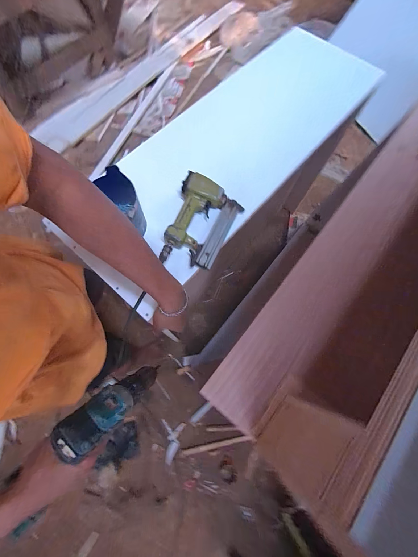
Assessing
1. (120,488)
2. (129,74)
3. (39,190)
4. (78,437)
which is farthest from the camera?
(129,74)

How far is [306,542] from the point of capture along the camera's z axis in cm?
80.9

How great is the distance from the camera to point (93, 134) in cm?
171.5

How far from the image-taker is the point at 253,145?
1326 mm

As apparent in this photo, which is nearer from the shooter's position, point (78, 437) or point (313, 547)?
point (78, 437)

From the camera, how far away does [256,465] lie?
1056mm

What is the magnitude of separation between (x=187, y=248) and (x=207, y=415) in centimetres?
100.9

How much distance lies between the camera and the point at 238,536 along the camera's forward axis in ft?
3.424

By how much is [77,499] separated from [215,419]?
0.703m

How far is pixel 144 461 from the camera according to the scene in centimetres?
106.7

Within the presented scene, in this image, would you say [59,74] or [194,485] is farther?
[59,74]

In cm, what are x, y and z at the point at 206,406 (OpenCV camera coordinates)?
(-1.3, 65.9, 112.3)

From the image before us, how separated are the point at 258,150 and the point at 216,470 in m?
1.678

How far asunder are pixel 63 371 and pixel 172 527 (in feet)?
4.009

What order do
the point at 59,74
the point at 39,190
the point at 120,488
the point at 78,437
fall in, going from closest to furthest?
1. the point at 39,190
2. the point at 78,437
3. the point at 120,488
4. the point at 59,74

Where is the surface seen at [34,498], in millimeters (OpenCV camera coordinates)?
(-781, 984, 940)

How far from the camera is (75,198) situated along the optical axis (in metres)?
0.264

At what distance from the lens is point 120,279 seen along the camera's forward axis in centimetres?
55.4

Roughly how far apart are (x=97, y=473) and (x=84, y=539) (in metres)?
0.226

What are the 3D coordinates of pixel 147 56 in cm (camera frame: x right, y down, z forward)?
(-53.0, -189.6, 197.1)

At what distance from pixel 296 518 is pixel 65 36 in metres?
3.020

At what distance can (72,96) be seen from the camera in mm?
1703

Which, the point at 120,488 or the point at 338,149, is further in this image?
the point at 338,149
